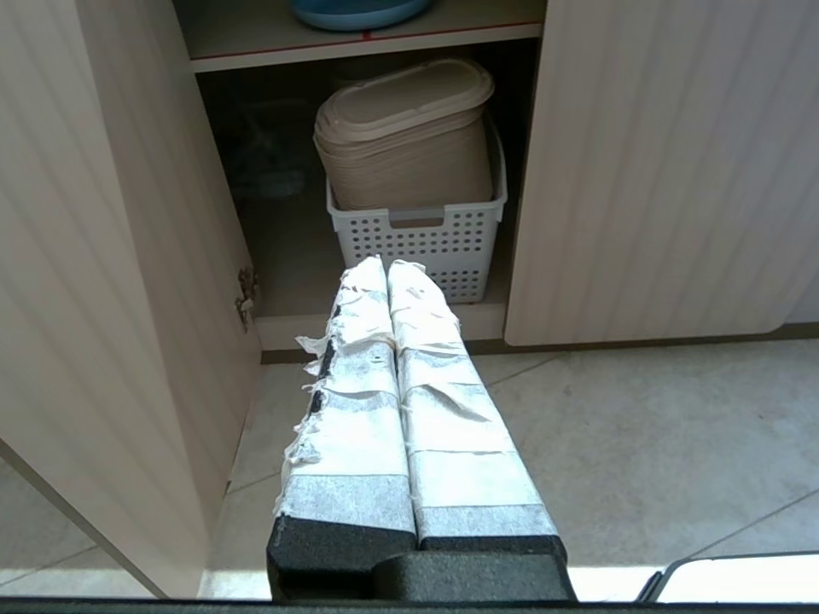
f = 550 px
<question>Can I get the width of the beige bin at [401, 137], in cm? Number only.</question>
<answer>23.3</answer>
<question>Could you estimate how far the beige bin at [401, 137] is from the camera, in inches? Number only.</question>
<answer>28.5</answer>
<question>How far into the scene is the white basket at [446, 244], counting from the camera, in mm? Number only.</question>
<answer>822</answer>
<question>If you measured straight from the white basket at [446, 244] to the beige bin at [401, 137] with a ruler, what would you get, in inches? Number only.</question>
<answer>7.0</answer>
